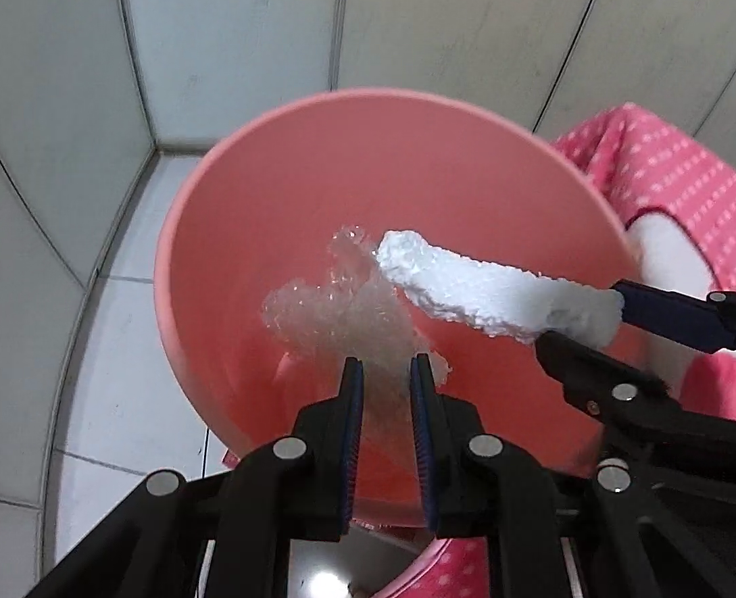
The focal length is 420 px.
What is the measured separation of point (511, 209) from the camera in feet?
0.80

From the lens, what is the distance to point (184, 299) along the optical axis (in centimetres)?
15.6

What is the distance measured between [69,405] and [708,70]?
1.31 m

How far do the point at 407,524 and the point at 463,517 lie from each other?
0.181ft

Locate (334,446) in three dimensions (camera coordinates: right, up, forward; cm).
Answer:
(-0.7, -3.2, 8.5)

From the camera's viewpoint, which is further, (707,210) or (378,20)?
(378,20)

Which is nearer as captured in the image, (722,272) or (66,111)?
(722,272)

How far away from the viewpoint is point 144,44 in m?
0.56

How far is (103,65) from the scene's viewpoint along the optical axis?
0.49 m

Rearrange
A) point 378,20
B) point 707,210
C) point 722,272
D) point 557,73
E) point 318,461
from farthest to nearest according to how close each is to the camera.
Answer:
point 557,73
point 378,20
point 707,210
point 722,272
point 318,461

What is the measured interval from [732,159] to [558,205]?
975mm

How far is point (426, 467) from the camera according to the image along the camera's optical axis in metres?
0.08

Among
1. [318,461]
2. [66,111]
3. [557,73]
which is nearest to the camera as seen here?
[318,461]

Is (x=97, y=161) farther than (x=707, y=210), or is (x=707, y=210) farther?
(x=97, y=161)

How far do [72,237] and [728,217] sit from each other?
0.80 m

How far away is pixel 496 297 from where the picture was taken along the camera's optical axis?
0.15 metres

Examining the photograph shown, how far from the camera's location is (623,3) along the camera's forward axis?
45.6 cm

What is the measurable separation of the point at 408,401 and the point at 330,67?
652mm

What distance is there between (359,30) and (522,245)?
0.52 metres

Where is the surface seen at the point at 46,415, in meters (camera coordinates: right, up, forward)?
(-0.480, -0.185, 0.467)

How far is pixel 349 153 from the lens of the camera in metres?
0.24

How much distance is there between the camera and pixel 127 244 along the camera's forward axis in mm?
683

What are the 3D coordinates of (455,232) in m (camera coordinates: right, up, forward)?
(0.062, 0.046, 0.285)
